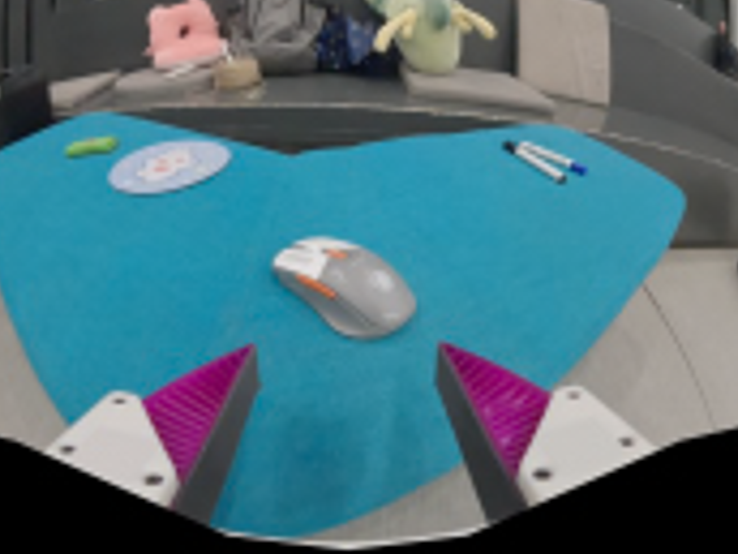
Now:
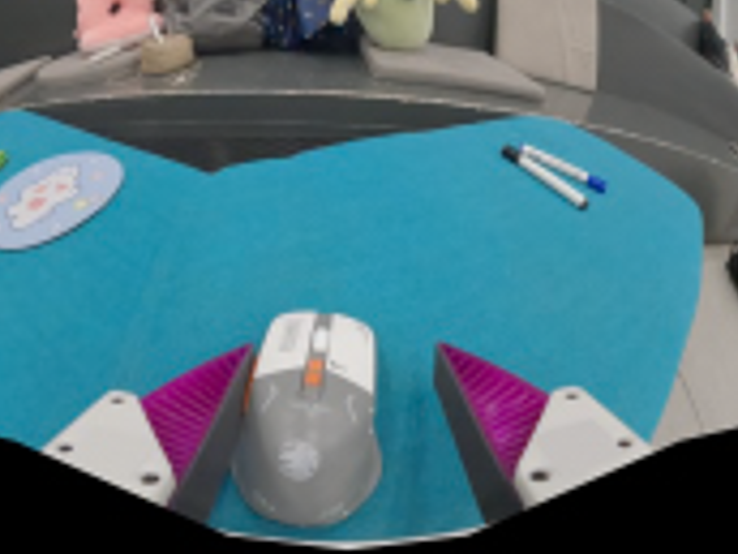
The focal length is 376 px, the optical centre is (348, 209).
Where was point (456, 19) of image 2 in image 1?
[481, 46]
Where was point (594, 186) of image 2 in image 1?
[576, 170]
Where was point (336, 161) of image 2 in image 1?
[382, 149]
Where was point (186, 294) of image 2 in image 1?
[290, 211]
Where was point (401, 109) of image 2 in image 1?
[431, 120]
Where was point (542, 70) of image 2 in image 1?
[559, 89]
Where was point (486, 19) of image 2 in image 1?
[508, 44]
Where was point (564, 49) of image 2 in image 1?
[578, 68]
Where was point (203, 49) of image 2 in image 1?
[267, 71]
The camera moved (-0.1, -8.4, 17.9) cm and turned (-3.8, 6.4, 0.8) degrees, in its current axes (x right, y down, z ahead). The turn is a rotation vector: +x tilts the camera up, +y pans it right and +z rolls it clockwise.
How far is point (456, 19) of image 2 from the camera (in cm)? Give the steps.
In image 1: (481, 46)
Lens distortion: too large to triangulate
Estimated depth ≈ 114.5 cm
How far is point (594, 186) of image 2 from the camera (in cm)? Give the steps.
In image 1: (576, 170)
Lens distortion: too large to triangulate
Estimated depth ≈ 44.4 cm
